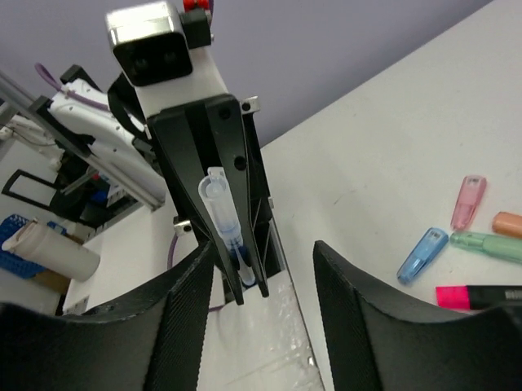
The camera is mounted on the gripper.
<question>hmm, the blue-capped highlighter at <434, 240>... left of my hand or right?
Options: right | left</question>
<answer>right</answer>
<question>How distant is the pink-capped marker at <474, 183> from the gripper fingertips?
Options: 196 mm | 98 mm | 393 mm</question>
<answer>393 mm</answer>
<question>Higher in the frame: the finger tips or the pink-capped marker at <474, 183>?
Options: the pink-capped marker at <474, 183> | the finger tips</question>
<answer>the pink-capped marker at <474, 183></answer>
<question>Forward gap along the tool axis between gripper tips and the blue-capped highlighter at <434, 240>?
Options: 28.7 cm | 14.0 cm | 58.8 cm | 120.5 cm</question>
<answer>14.0 cm</answer>
